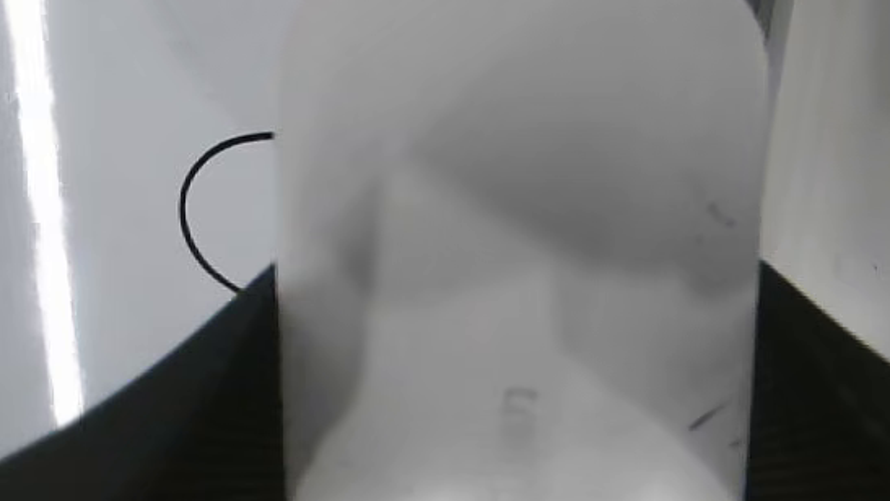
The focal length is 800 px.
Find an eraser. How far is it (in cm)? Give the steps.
Location: (518, 252)
Edges: (278, 254), (756, 255)
Span in the image = √((756 - 278)² + (255 - 254)²) = 478 px
Real span ≈ 6.0 cm
Distance = focal length × real span / span in the image = 800 × 6.0 / 478 = 10.0 cm
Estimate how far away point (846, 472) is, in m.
0.079
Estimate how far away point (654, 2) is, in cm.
9.7
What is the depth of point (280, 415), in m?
0.101
